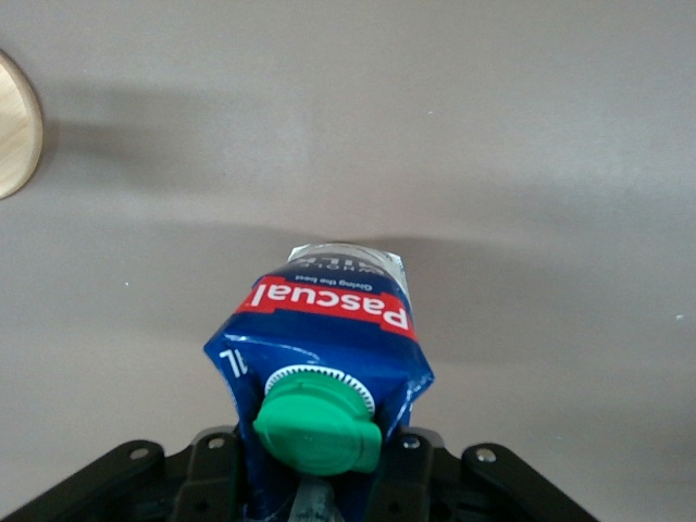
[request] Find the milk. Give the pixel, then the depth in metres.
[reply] 326,348, 0.121 m
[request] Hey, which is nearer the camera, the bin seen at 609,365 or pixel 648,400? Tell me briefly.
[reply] I don't see the bin anywhere in the frame.
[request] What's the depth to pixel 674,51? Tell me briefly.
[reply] 0.288 m from the camera.
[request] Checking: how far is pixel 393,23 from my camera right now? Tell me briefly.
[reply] Roughly 0.292 m from the viewpoint.
